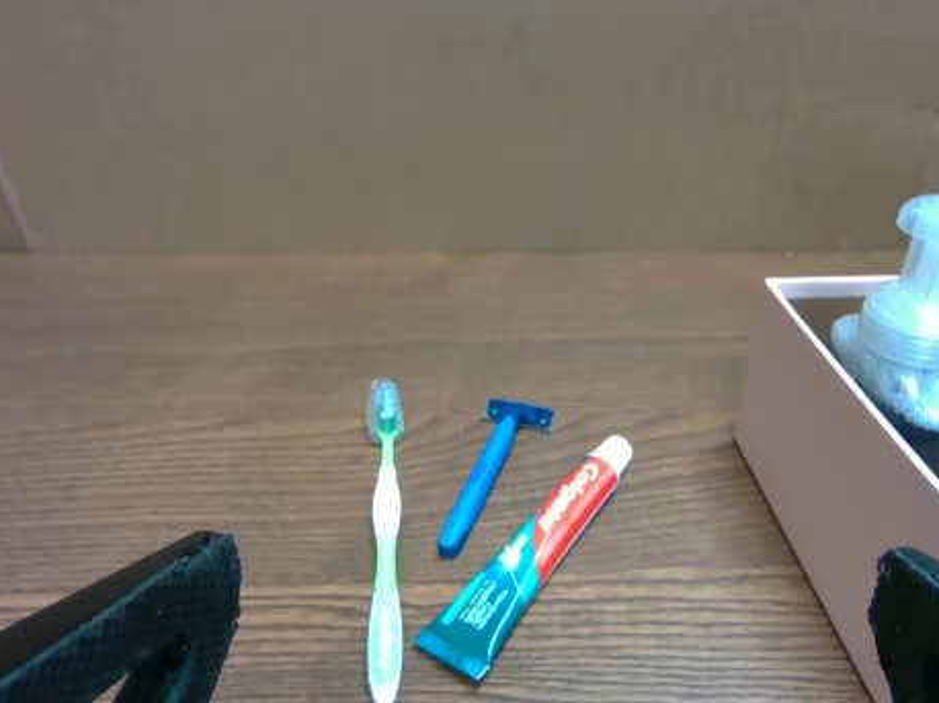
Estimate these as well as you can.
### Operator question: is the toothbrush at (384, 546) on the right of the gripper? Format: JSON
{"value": false}

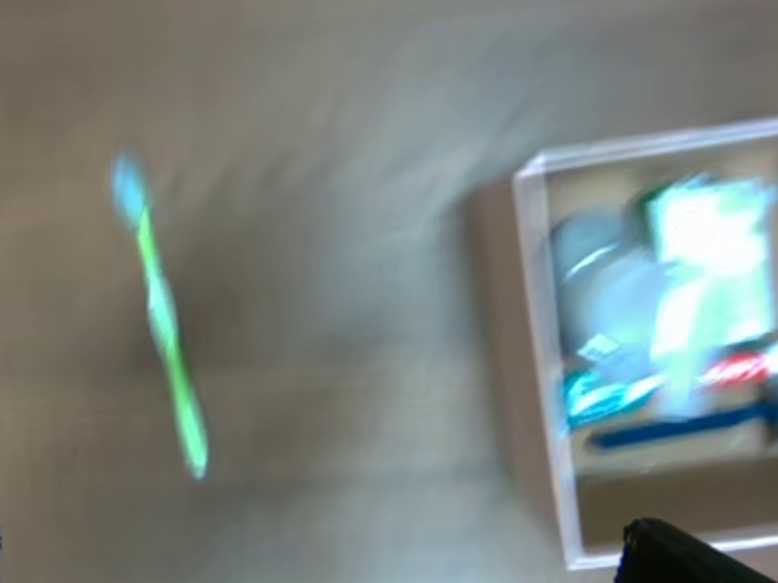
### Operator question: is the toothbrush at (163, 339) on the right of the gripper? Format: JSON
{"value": false}

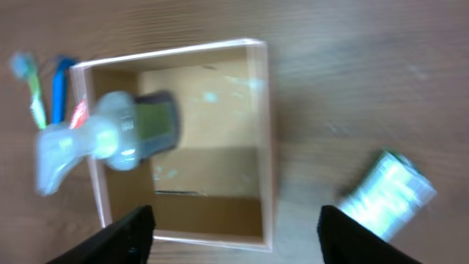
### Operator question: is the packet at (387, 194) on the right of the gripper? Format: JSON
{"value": true}

